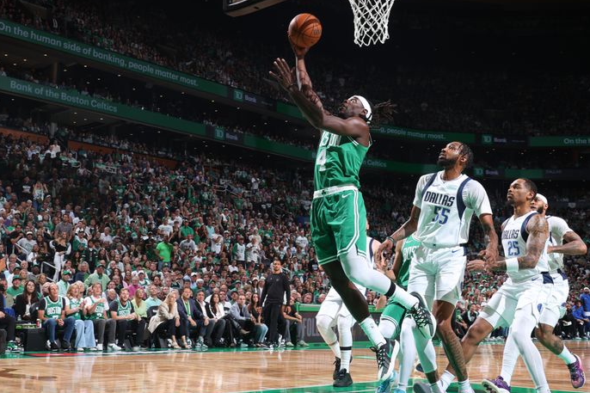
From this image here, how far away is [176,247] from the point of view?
1946 centimetres

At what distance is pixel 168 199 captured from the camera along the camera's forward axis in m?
23.8

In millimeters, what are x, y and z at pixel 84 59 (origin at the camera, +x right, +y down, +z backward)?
(-8257, -5369, -26791)

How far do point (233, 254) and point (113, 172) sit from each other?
5.60 meters

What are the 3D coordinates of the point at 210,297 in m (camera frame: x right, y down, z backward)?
(-1.88, 2.23, -15.23)

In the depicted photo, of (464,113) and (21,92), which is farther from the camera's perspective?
(464,113)

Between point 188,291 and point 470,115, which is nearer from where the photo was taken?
point 188,291

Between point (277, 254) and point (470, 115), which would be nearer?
point (277, 254)

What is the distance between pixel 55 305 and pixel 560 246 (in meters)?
8.73

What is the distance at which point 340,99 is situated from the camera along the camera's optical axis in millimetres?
39531

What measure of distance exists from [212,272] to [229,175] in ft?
40.8

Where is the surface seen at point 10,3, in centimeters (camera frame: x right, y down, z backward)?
(-1073, -727, -2569)

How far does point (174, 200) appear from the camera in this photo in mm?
24139

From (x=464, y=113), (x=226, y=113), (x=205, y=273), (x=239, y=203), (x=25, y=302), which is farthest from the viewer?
(x=464, y=113)

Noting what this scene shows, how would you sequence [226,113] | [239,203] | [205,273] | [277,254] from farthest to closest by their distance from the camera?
[226,113], [239,203], [277,254], [205,273]

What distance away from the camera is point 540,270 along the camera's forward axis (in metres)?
7.37

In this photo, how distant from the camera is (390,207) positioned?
3945 cm

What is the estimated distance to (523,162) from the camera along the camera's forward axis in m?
44.7

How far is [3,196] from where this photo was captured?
18871 millimetres

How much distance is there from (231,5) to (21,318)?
288 inches

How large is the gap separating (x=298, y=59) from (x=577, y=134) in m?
40.3

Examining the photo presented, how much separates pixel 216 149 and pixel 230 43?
5930mm

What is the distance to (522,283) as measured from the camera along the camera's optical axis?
6.87 m
